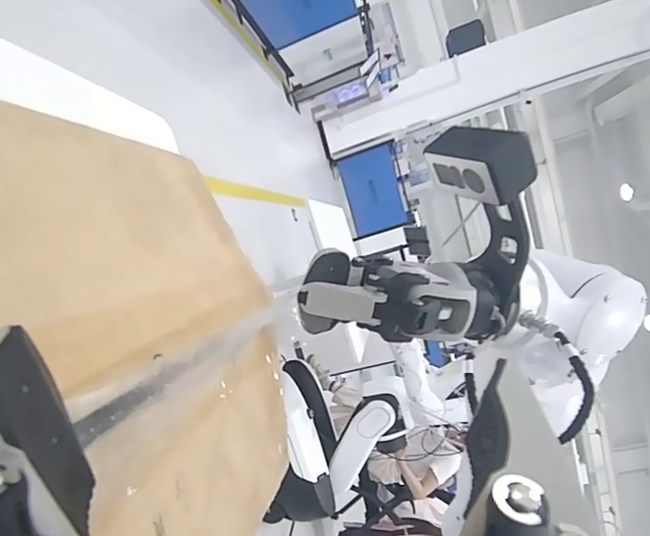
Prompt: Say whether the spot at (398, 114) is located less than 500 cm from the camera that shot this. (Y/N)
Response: N

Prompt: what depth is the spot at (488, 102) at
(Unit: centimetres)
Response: 563.7 cm

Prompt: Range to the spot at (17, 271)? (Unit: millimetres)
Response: 133 mm

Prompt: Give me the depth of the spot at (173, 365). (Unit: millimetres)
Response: 192 mm

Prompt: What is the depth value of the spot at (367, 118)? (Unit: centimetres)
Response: 606.7 cm

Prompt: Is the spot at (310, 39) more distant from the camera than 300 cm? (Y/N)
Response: Y

